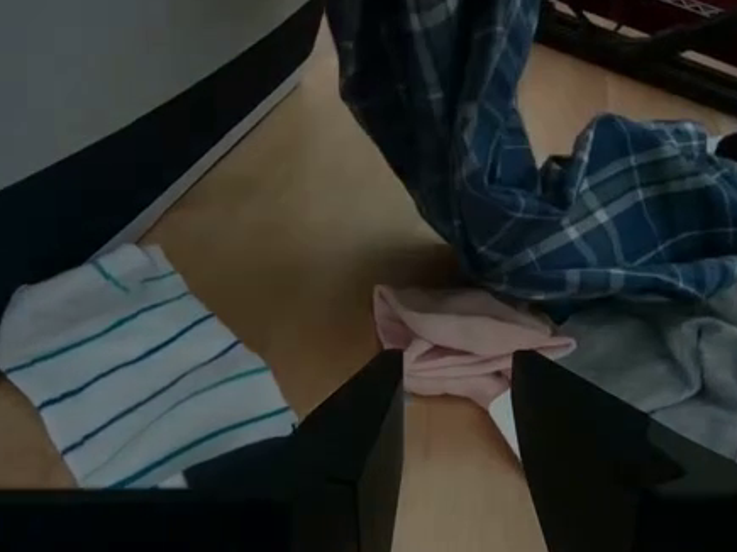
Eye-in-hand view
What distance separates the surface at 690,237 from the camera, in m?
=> The depth is 0.241m.
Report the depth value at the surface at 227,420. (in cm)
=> It's roughly 22.6cm from the lens.
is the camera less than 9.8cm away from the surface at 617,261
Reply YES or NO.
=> NO.
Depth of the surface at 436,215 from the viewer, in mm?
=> Roughly 245mm from the viewpoint.
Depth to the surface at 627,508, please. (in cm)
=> The surface at 627,508 sits about 6.0cm away.
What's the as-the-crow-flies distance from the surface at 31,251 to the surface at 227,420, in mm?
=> 95mm
